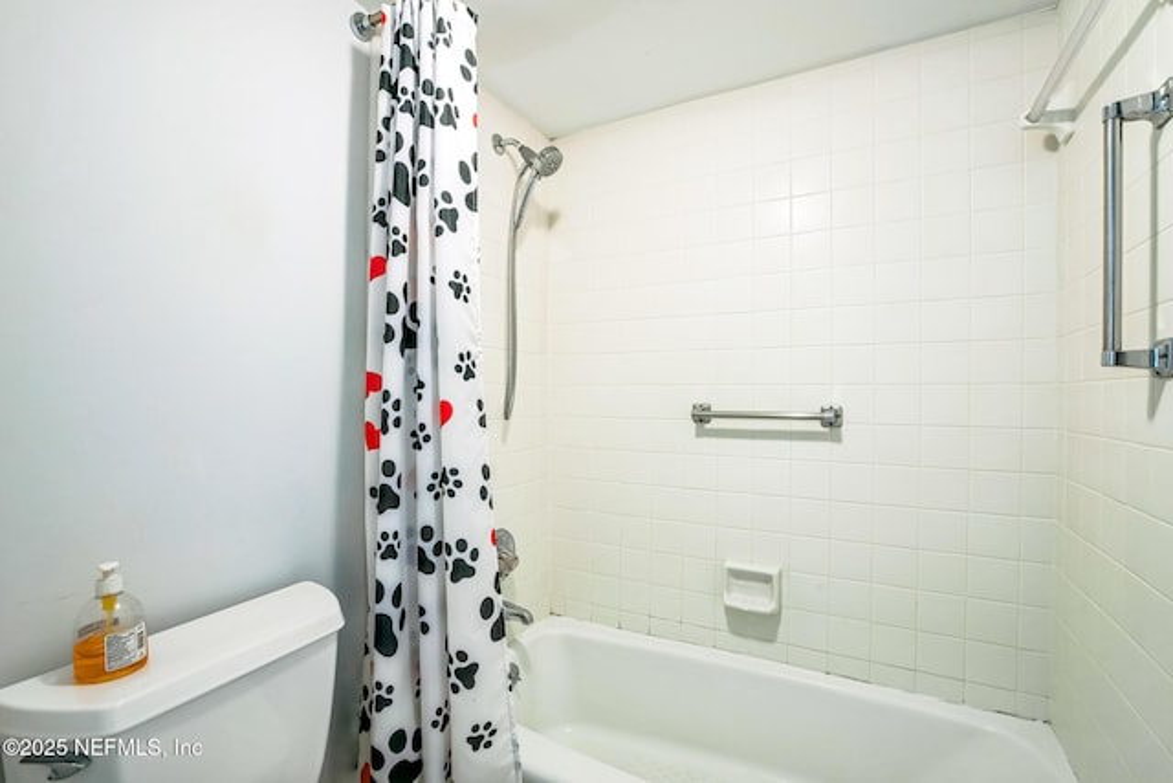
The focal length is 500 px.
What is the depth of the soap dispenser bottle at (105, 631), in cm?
70.5
